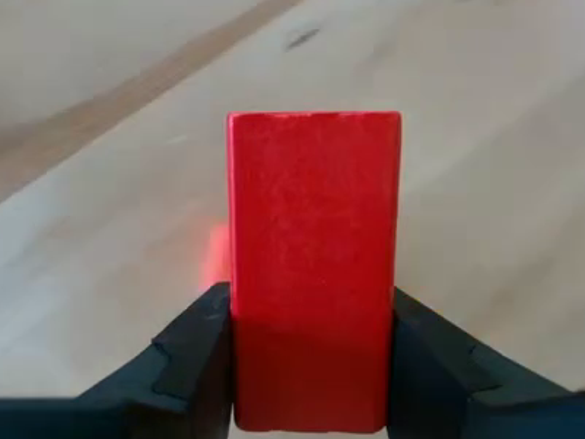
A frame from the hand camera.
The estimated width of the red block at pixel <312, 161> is 2.8 cm.
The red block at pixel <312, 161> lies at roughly 7.8 cm from the camera.
